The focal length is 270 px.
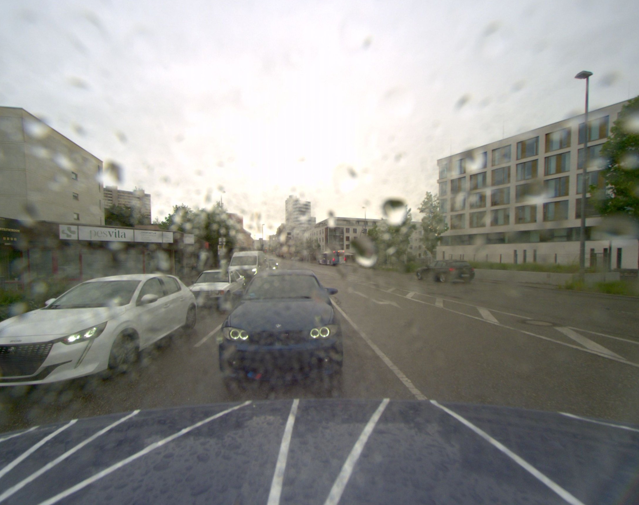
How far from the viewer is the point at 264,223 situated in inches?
2536

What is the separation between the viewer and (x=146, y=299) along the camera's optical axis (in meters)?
4.48

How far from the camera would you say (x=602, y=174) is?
13.0m

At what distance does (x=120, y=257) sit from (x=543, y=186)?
5282cm

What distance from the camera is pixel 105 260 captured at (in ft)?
53.9

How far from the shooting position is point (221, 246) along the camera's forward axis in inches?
1324

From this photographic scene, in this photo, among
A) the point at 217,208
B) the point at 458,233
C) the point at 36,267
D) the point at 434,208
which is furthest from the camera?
the point at 458,233

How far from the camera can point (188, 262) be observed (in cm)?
3343

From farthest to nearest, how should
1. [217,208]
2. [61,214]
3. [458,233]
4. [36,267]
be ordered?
1. [458,233]
2. [217,208]
3. [61,214]
4. [36,267]

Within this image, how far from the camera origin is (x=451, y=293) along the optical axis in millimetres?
12829

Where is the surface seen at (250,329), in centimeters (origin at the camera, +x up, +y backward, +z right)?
(-102, -340, -93)

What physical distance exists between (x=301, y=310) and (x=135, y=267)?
748 inches

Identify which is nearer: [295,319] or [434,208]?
[295,319]

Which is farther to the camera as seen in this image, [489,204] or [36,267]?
[489,204]

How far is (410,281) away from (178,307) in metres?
16.5

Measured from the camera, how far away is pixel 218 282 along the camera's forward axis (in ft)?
39.7

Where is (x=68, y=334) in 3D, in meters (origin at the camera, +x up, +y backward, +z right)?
(-1.09, -3.21, -3.35)

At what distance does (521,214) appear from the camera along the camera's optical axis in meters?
48.3

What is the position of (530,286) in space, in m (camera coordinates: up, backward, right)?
(-1.84, -14.88, 10.92)

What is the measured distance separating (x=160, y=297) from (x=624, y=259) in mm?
51531

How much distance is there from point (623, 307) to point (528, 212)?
4082cm

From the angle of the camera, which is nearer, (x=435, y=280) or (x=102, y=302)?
(x=102, y=302)

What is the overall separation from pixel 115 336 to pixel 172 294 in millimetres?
2216
